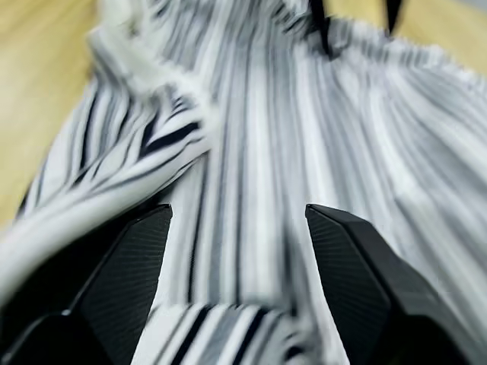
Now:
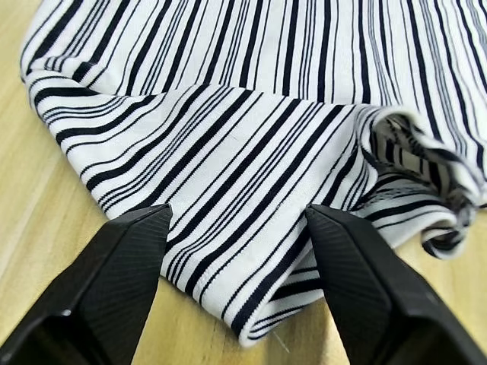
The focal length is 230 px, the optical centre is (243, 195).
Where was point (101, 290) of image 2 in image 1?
on the gripper
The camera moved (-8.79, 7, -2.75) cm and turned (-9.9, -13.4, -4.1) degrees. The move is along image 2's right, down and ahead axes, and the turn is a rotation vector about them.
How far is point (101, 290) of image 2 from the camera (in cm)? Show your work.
Same point in image 1: it moves with the camera, so can't triangulate
Depth by eye ≈ 5.6 cm
